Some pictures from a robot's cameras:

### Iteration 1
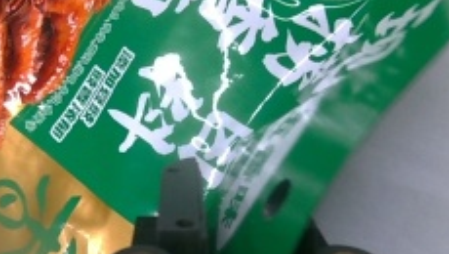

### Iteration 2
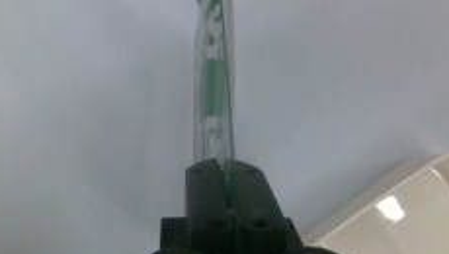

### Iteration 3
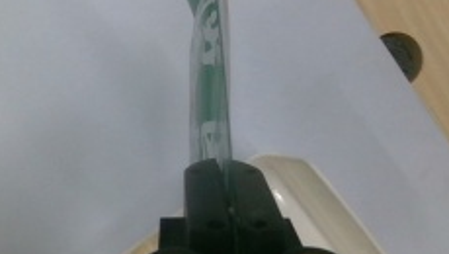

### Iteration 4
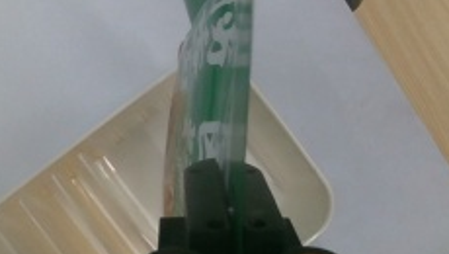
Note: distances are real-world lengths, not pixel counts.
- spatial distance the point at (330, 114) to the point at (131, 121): 163mm
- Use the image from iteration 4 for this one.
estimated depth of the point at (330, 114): 363mm
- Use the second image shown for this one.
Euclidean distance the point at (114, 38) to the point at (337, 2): 162mm
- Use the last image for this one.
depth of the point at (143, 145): 337mm
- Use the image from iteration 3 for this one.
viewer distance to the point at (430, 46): 403mm
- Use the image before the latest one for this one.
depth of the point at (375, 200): 371mm
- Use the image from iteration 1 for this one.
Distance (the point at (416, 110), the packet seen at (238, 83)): 50mm
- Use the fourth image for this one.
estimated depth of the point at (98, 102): 344mm
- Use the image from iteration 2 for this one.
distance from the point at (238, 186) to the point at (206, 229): 21mm
